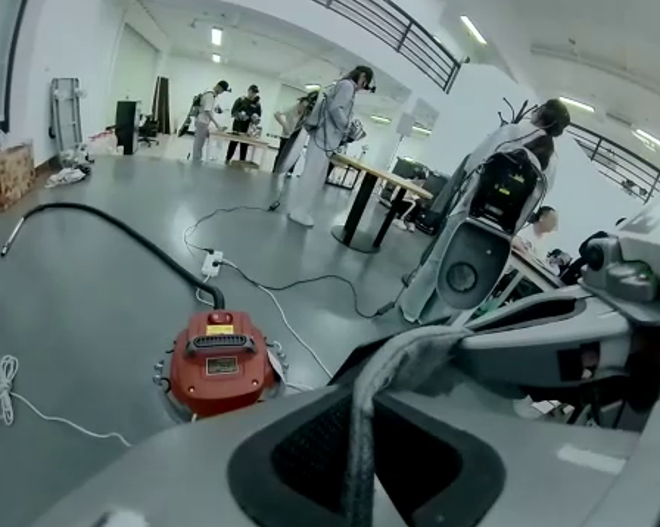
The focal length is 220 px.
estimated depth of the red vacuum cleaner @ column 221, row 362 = 16.1 in.
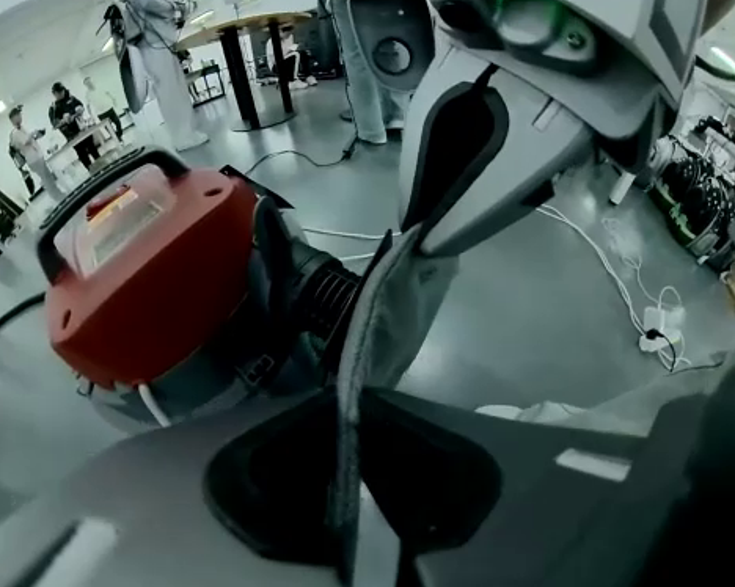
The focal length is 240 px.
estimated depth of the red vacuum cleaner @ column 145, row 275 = 3.6 in.
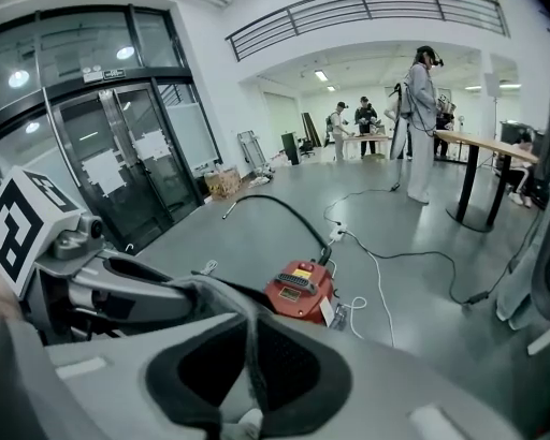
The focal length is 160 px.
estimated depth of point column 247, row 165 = 143.2 in.
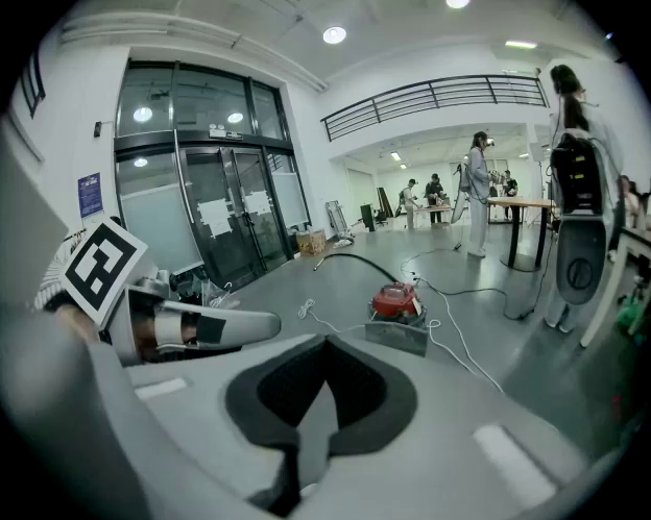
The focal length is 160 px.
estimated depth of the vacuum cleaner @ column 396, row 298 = 28.6 in.
